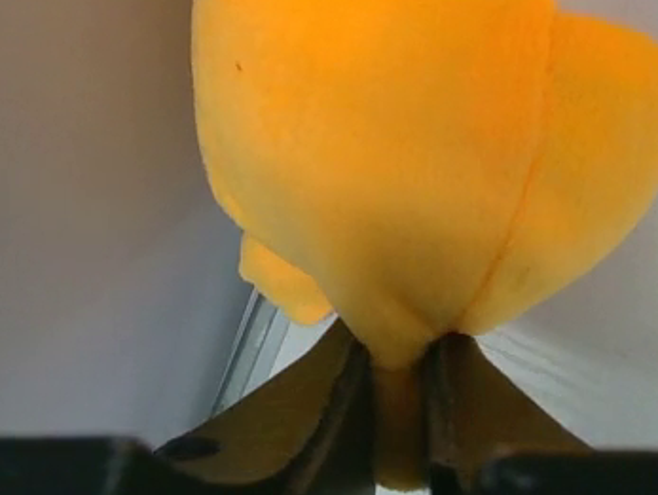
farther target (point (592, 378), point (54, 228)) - Point (592, 378)
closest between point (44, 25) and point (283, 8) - Point (283, 8)
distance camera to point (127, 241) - 18.5cm
